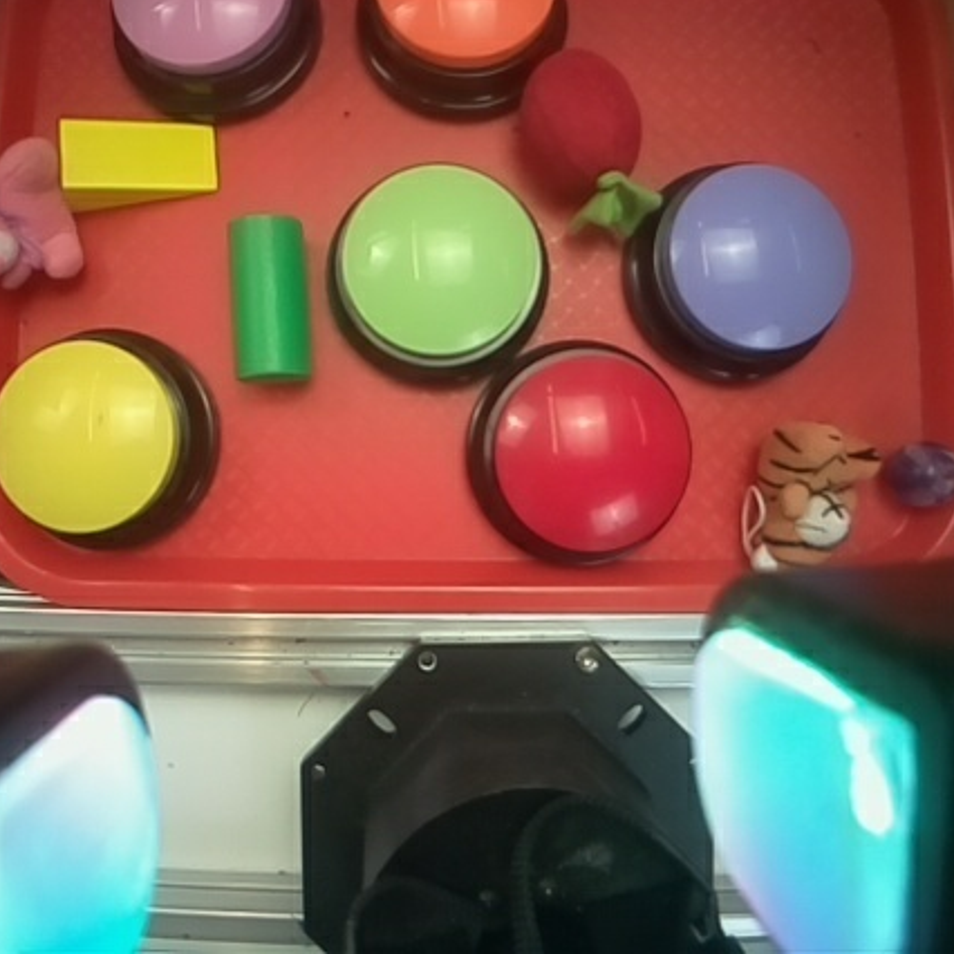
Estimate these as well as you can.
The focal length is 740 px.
Q1. the green button how wide
I need it in cm.
A1. 7.7 centimeters

Q2. What is the distance between the camera and the green button, in cm?
A2. 27.5 centimeters

